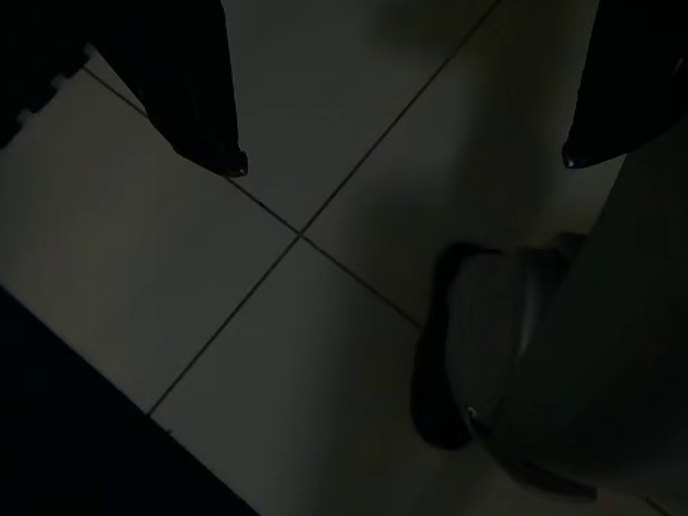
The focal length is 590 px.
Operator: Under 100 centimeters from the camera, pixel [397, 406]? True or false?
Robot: True
